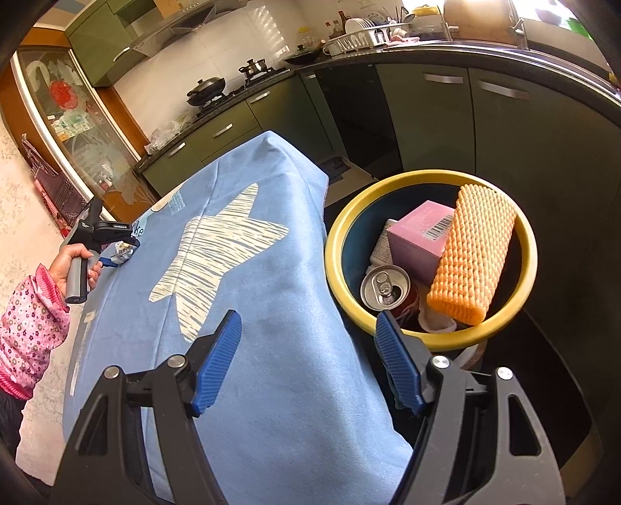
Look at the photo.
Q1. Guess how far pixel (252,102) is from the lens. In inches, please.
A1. about 50.9in

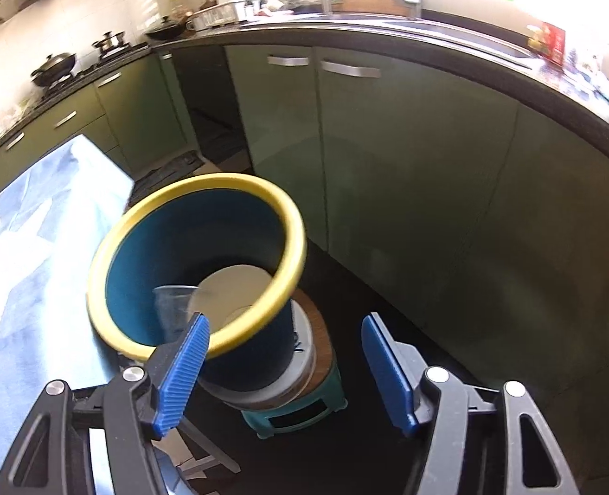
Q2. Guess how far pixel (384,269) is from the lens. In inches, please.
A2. about 29.8in

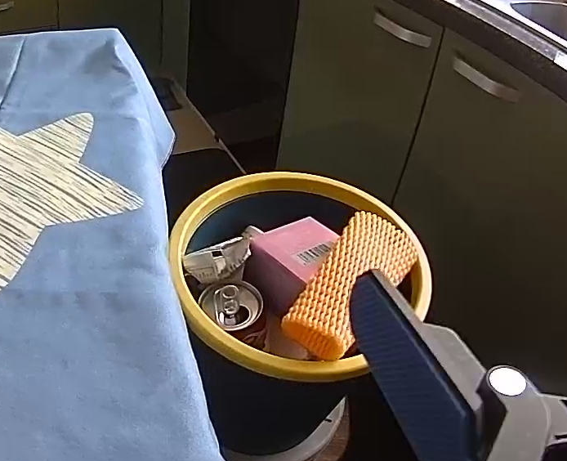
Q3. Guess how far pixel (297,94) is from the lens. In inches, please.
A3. about 44.1in

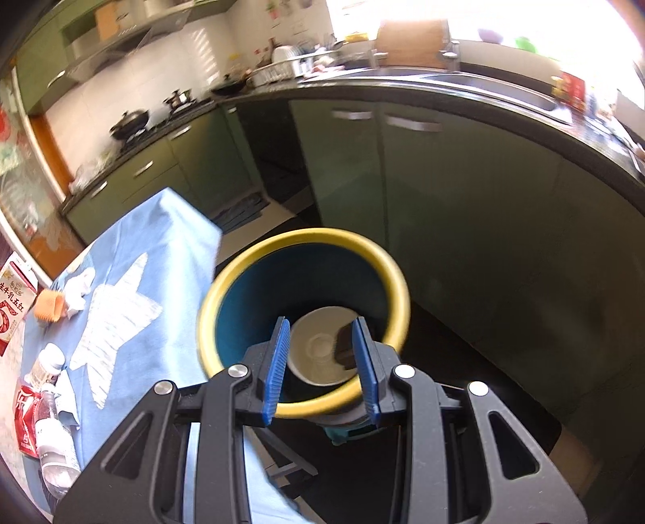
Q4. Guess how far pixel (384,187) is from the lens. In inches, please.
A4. about 24.8in

